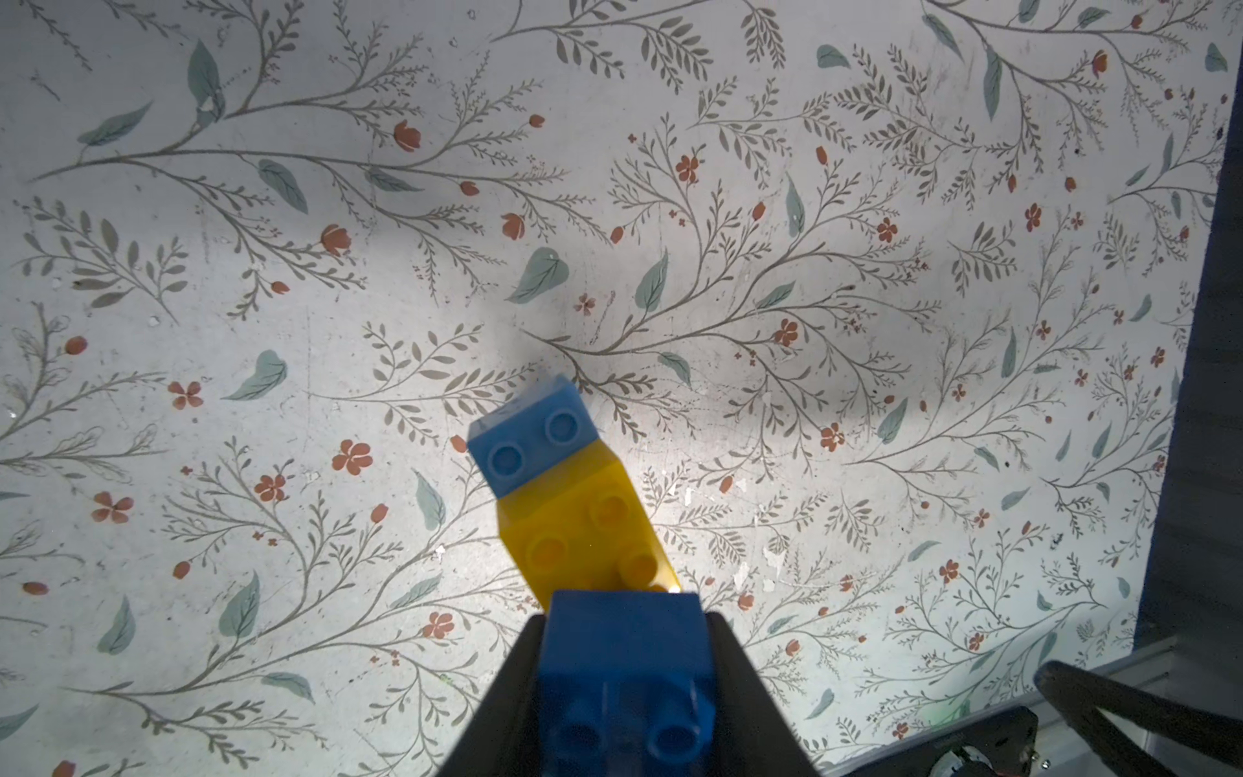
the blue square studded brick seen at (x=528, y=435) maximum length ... 30 mm
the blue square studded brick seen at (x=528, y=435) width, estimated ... 19 mm
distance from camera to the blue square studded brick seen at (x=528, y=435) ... 111 mm
